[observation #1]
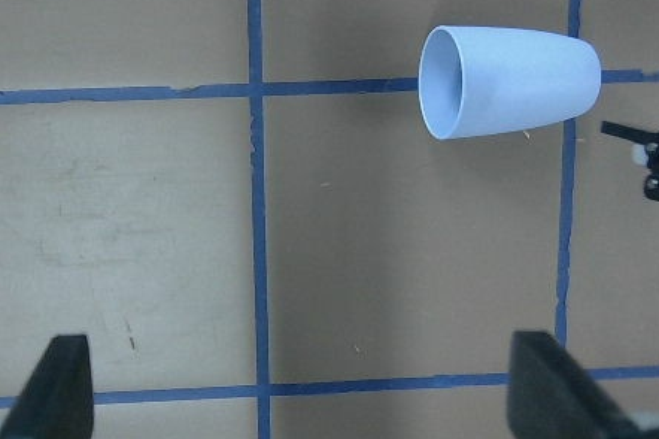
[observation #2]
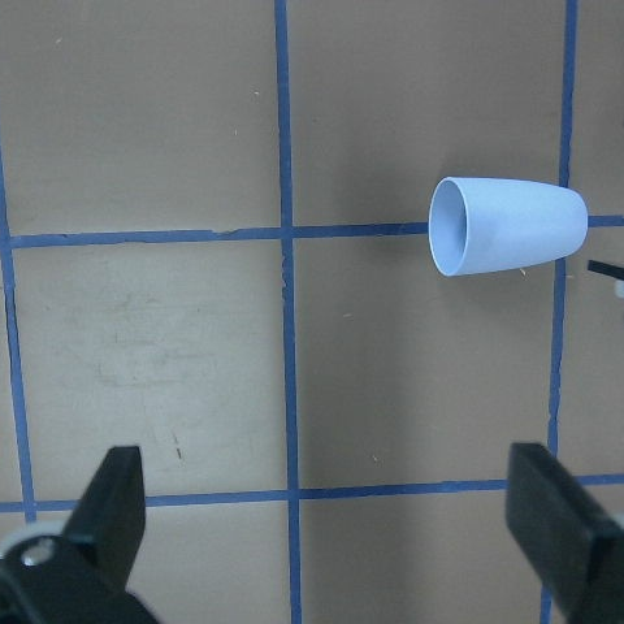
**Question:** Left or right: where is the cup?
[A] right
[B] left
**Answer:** [A] right

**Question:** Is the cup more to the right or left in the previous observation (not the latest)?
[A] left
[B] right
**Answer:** [B] right

